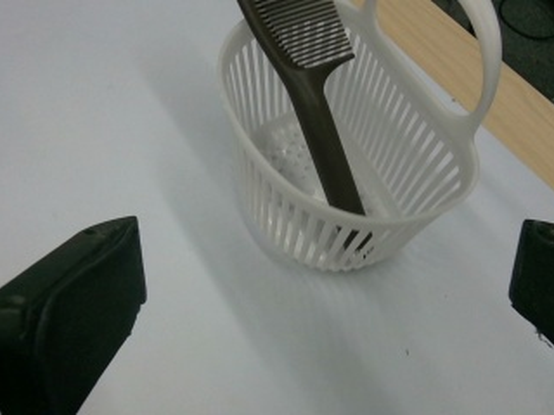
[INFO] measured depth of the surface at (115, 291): 2.9in
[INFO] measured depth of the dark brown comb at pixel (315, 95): 6.8in
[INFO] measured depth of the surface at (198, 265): 9.2in
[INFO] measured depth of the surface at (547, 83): 47.5in
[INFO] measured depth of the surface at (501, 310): 8.8in
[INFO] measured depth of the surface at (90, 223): 9.6in
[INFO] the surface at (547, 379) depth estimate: 8.2in
